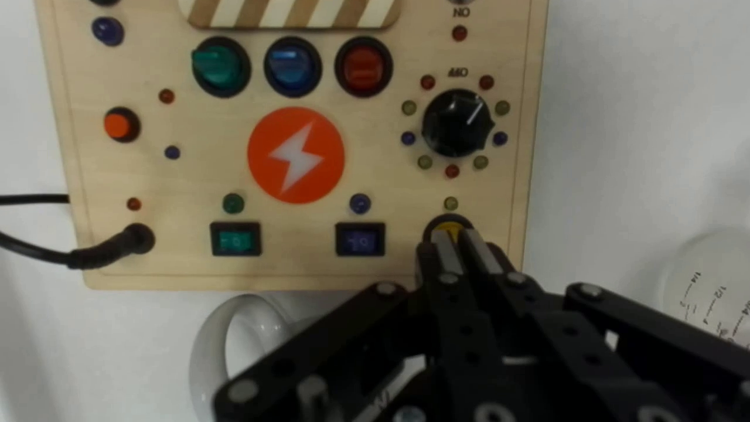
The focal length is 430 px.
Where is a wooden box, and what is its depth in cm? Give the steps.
Position in the image: (297, 242)
Edge pixels: (60, 145), (533, 145)
Size in pixels = 533 − 60 = 473 px
Real size ≈ 19.7 cm
Distance from the camera = focal length × real size / size in pixels = 430 × 19.7 / 473 = 17.9 cm
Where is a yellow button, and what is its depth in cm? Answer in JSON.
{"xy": [449, 227], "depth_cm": 18.0}
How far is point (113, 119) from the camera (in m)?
0.175
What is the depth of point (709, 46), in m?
0.189
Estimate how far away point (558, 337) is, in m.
0.096
